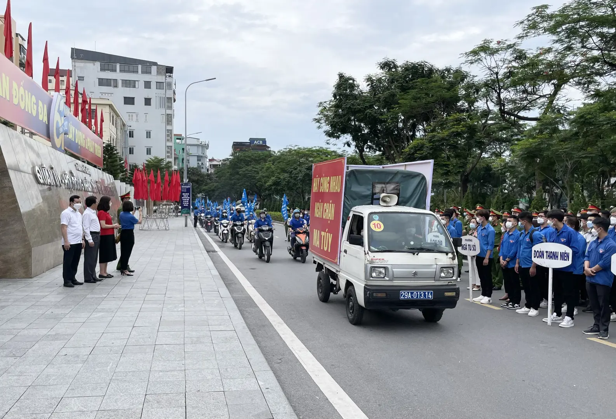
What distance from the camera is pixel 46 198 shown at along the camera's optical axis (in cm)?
1312

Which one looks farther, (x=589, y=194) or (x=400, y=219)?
(x=589, y=194)

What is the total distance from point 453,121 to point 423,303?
21.4m

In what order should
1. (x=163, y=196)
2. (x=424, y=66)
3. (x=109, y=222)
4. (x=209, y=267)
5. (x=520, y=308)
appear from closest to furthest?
(x=520, y=308), (x=109, y=222), (x=209, y=267), (x=424, y=66), (x=163, y=196)

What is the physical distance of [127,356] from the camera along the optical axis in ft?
18.6

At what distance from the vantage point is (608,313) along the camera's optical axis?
7164 mm

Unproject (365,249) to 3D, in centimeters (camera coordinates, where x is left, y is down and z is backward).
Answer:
(-81, 56, -752)

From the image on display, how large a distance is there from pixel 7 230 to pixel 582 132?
19143 mm

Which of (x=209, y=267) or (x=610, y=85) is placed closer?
(x=209, y=267)

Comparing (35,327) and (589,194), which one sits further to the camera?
(589,194)

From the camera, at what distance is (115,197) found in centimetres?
2753

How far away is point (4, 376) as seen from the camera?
4.94m

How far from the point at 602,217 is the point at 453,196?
132 ft

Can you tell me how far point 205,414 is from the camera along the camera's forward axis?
4.16 meters

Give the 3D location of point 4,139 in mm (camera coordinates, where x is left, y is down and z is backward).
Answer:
(6305, -1462, -11023)

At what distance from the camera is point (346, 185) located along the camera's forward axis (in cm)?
927

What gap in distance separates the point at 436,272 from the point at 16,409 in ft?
17.3

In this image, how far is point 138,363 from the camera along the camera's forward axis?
215 inches

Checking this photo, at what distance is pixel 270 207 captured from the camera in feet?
242

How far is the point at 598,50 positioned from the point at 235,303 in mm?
17623

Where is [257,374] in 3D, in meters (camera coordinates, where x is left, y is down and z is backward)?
(0.50, 1.62, -5.21)

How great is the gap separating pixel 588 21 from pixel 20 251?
1965 centimetres

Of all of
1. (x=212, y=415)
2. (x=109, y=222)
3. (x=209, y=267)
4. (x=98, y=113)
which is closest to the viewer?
(x=212, y=415)
